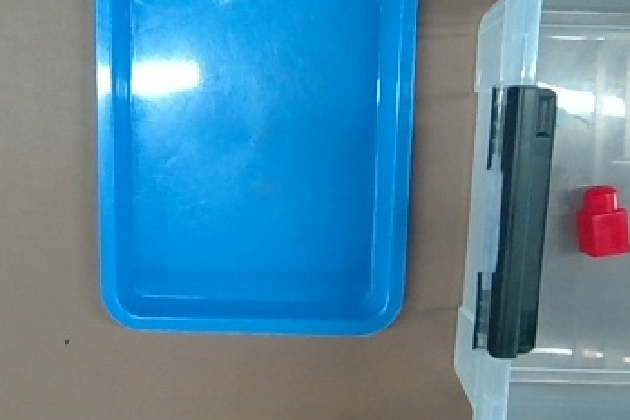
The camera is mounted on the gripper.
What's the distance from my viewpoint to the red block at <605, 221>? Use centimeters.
58.9 centimeters.
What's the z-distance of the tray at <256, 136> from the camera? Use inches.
Estimated at 24.4 inches.
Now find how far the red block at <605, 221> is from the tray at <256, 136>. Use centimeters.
The distance is about 30.6 centimeters.
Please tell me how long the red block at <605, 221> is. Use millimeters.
It's 60 millimeters long.
